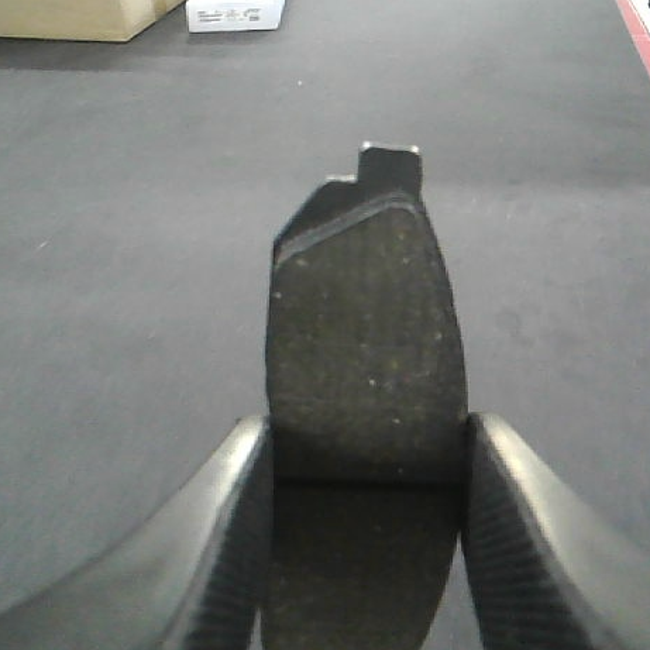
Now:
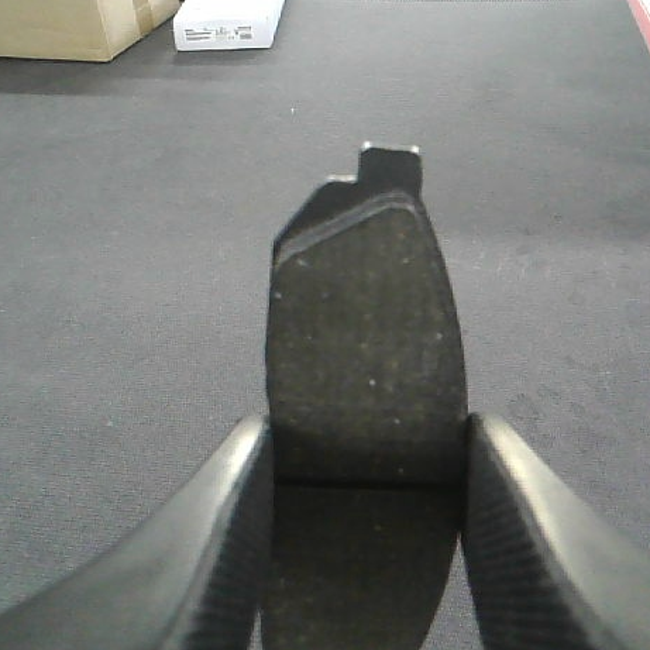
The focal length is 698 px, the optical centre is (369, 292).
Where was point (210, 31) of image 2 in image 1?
[221, 13]
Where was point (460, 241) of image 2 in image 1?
[454, 191]
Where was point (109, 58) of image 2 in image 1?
[127, 38]
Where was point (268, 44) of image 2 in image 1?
[275, 25]
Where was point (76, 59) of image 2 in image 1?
[96, 40]
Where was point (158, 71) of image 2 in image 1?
[174, 49]
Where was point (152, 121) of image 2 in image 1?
[171, 93]
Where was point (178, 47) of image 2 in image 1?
[191, 28]
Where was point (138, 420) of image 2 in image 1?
[177, 330]
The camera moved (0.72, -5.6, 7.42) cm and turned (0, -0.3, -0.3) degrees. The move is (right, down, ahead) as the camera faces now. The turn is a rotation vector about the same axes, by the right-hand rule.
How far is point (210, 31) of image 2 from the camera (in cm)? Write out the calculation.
Same point in image 1: (221, 13)
Lens distortion: small
Without the rotation = (221, 13) rotated by (0, 0.3, 0.3) degrees = (226, 13)
Disparity in y = 13 - 31 = -18 px
Pixels from centre = 13 - 292 = -279 px
Depth = (focal length * move down - pixels from centre * move ahead) / disparity = (698 * (-5.6) - (-279) * 7.42) / (-18) = (-3908.8 - (-2070.18)) / (-18) = -1838.62 / (-18) = 102.1 cm
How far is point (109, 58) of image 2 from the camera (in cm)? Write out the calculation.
Same point in image 1: (127, 38)
Lens distortion: small
Without the rotation = (127, 38) rotated by (0, 0.3, 0.3) degrees = (132, 37)
Disparity in x = 132 - 109 = 23 px
Pixels from centre = 132 - 369 = -237 px
Depth = (focal length * move right - pixels from centre * move ahead) / disparity = (698 * 0.72 - (-237) * 7.42) / 23 = (502.56 - (-1758.54)) / 23 = 2261.1 / 23 = 98.3 cm
